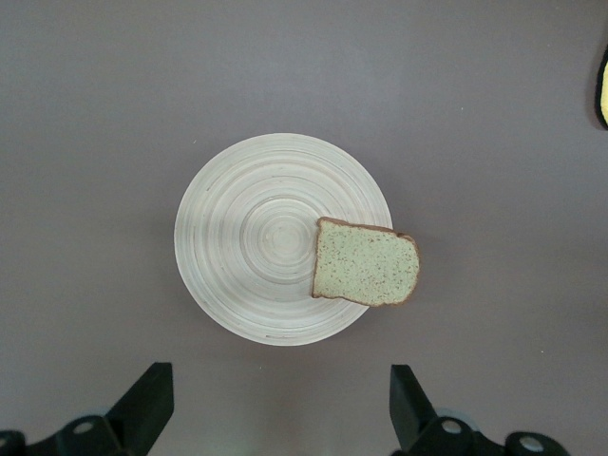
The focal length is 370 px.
> What's the depth to the pale wooden plate @ (242, 247) (inches)? No need to be exact. Just the number.
21
> Which lies at a shorter distance from the camera: point (119, 426) or point (237, 214)?
point (119, 426)
> Give me the range from the camera to the brown speckled bread @ (366, 264). Measure in inches. No need to be exact. Just the number.
20
